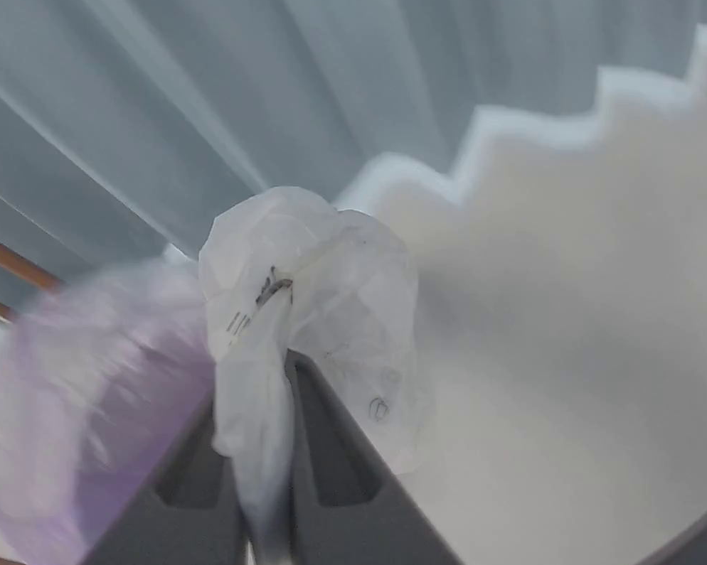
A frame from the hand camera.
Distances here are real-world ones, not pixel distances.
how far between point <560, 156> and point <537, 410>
0.328 m
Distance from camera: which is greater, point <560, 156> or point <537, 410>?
point <560, 156>
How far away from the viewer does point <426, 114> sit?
0.418 m
